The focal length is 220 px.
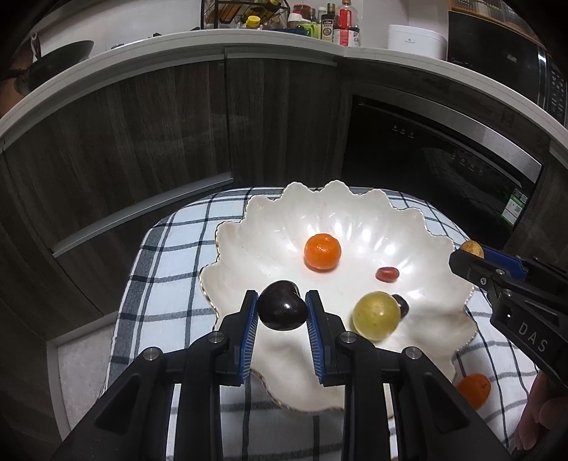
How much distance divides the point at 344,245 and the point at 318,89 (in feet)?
1.699

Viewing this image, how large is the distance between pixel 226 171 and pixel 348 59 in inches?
20.65

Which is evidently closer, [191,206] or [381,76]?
[191,206]

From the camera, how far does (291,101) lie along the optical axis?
0.515 meters

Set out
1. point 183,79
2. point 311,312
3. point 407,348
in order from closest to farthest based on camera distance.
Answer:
point 407,348
point 311,312
point 183,79

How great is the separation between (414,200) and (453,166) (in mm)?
177

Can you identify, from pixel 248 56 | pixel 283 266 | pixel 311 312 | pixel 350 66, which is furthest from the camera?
pixel 350 66

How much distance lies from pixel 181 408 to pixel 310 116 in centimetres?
69.7

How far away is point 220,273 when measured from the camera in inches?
7.68

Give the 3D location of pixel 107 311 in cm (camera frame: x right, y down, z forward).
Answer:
(-60.9, 24.7, 55.8)

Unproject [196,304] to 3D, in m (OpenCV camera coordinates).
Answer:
(-0.093, 0.070, 0.224)

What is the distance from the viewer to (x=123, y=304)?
0.204m

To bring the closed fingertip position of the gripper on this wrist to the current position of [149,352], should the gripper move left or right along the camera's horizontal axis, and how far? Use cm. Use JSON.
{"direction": "left", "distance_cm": 5.0}

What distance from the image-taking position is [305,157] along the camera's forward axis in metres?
0.677

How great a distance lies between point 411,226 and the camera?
0.835 feet

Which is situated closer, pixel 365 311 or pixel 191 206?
pixel 365 311

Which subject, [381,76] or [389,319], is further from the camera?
[381,76]

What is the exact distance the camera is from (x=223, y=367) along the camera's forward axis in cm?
6.6

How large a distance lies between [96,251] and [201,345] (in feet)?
1.956

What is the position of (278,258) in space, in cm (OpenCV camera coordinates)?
(-0.2, 2.0, 26.6)

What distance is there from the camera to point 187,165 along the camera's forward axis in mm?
480

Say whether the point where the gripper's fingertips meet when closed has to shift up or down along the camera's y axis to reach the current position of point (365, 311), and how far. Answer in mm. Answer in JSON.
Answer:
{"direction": "down", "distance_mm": 28}

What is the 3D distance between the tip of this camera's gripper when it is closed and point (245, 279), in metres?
0.100

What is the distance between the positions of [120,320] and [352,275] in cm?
28.4

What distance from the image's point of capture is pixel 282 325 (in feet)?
0.348

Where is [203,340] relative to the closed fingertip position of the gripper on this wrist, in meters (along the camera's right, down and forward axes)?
(-0.030, 0.004, -0.055)

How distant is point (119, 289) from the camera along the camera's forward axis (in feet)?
1.797
